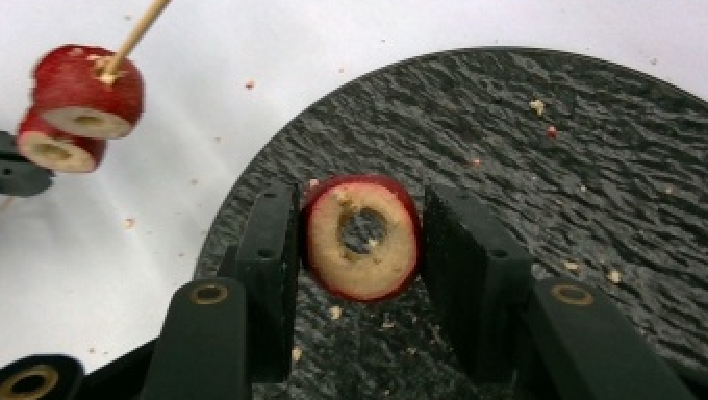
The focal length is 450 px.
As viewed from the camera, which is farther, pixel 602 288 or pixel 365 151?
pixel 365 151

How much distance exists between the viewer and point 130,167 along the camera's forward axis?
0.754 feet

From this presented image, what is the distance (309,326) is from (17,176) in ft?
0.436

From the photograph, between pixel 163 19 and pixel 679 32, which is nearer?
pixel 679 32

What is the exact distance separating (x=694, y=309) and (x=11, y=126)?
0.345 metres

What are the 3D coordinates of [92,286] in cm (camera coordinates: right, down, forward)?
(-12.9, 4.3, 21.5)

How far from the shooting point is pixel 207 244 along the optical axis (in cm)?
17.8

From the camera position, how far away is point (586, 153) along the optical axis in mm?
160

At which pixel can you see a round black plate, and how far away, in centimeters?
(559, 196), 16.1 centimeters

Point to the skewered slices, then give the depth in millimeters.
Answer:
(78, 105), 123 millimeters

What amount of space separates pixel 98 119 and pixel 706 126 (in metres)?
0.187

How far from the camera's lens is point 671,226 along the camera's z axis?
148mm

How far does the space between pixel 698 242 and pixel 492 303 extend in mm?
111

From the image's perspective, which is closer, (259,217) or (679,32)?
(259,217)

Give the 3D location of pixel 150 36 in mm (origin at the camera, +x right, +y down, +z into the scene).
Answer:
(-118, -95, 252)

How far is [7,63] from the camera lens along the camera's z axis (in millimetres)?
282

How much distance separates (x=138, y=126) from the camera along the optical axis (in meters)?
0.236

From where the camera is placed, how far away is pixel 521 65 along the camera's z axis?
16.7 centimetres

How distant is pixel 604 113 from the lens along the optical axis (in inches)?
6.23
